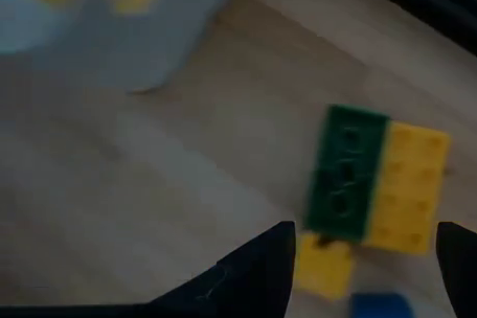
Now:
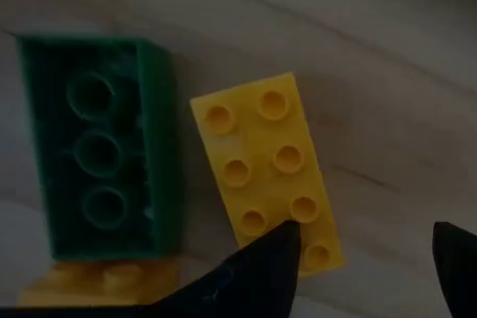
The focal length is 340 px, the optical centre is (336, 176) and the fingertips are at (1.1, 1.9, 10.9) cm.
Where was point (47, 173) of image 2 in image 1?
[317, 176]
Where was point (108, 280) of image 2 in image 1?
[331, 249]
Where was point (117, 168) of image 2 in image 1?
[354, 182]
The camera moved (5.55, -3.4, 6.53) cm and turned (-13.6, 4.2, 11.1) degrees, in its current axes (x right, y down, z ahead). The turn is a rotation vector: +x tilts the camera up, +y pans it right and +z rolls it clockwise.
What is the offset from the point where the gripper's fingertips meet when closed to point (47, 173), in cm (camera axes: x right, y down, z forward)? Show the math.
Match in image 1: (317, 176)
Lens distortion: small
With the camera's turn undone = (317, 176) rotated by (13.6, -4.2, -11.1) degrees = (283, 100)
Parallax in x = 283 - 47 = 236 px
Pixels from centre = 283 - 336 = -53 px
Depth = (focal length · move right - pixels from centre · move ahead) / parallax = (340 · 5.55 - (-53) · 6.53) / 236 = (1887 - (-346.09)) / 236 = 2233.09 / 236 = 9.5 cm
Right of the camera = (x - centre x) · depth / focal length = (47 - 336) · 9.5 / 340 = -8.1 cm
Down from the camera = (y - centre y) · depth / focal length = (173 - 176) · 9.5 / 340 = -0.1 cm
From the fingertips = (right, down, depth) - fingertips = (-8.1, -0.1, 9.5) - (1.1, 1.9, 10.9) = (-9.2, -2.0, -1.4) cm
Between the fingers? no
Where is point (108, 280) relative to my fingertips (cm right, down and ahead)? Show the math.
Match in image 1: (331, 249)
Lens distortion: small
With the camera's turn undone = (331, 249) rotated by (13.6, -4.2, -11.1) degrees = (313, 170)
Parallax in x = 313 - 108 = 205 px
Pixels from centre = 313 - 336 = -23 px
Depth = (focal length · move right - pixels from centre · move ahead) / parallax = (340 · 5.55 - (-23) · 6.53) / 205 = (1887 - (-150.19)) / 205 = 2037.19 / 205 = 9.9 cm
Right of the camera = (x - centre x) · depth / focal length = (108 - 336) · 9.9 / 340 = -6.6 cm
Down from the camera = (y - centre y) · depth / focal length = (280 - 176) · 9.9 / 340 = 3.0 cm
From the fingertips = (right, down, depth) - fingertips = (-6.6, 3.0, 9.9) - (1.1, 1.9, 10.9) = (-7.7, 1.1, -1.0) cm
Between the fingers? no
